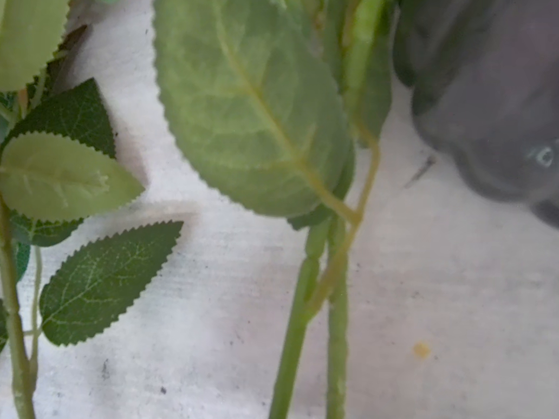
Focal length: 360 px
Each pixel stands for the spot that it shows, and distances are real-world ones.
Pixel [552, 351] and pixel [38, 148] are 168 millimeters apart.
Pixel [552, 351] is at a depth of 115 millimeters.
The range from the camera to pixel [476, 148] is 95 millimeters.
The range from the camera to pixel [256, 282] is 131 millimeters.
